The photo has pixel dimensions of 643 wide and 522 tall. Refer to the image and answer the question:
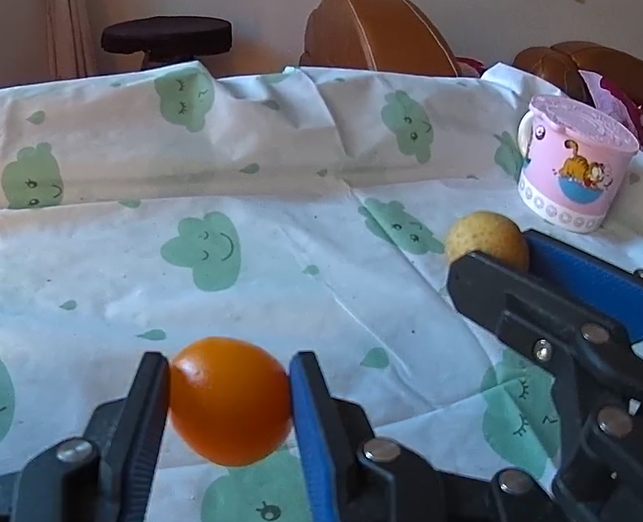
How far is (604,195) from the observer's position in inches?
12.27

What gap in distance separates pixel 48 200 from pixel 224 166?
12.2 centimetres

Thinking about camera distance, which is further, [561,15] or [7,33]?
[561,15]

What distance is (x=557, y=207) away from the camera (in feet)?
1.080

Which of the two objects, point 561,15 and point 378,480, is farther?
point 561,15

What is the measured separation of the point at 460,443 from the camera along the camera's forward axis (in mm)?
170

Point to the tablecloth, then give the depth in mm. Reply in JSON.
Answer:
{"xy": [94, 263], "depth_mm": 224}

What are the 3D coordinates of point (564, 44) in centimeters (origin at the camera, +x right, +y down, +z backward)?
(151.9, -124.1, -220.6)

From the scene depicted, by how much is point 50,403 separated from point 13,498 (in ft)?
0.373

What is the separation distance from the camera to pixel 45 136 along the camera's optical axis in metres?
0.259

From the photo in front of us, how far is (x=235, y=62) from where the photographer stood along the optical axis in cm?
224.0

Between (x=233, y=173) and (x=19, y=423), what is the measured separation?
0.687 ft

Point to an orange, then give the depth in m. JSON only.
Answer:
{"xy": [229, 400], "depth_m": 0.110}

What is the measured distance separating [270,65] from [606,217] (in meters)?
2.227

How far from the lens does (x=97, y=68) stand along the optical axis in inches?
77.68

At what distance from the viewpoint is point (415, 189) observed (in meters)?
0.337

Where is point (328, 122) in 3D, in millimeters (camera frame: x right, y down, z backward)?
(8, -103, -328)

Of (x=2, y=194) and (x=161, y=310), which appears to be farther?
(x=2, y=194)

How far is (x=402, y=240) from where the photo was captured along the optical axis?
10.99 inches
